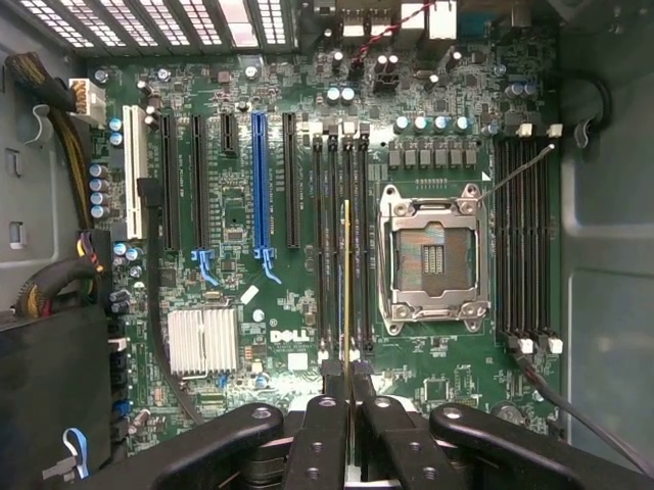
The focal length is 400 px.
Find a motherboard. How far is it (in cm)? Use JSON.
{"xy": [330, 230], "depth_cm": 27.4}
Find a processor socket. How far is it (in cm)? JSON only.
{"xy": [432, 260], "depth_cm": 27.7}
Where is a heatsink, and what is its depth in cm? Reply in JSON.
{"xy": [202, 342], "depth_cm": 27.0}
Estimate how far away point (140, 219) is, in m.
0.259
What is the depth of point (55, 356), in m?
0.202
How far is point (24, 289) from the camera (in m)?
0.205
